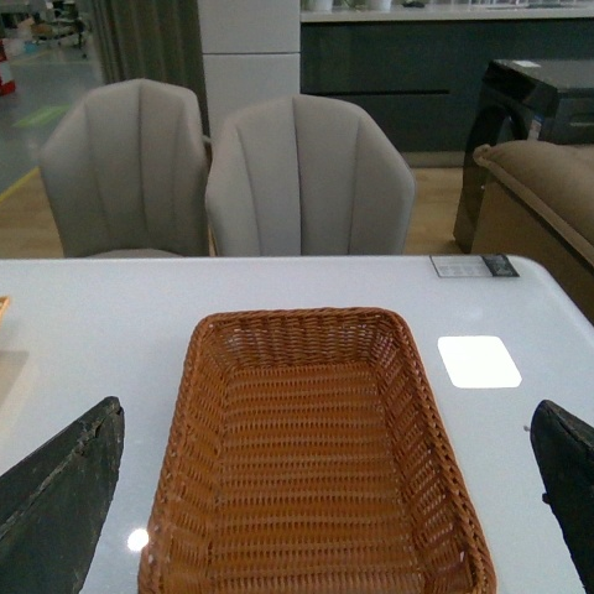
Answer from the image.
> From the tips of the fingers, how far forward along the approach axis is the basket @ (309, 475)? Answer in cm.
24.2 cm
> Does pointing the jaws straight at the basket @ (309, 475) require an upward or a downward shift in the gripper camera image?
down
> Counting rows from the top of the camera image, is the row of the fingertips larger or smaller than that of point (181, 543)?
smaller
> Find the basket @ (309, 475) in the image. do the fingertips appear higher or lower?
higher
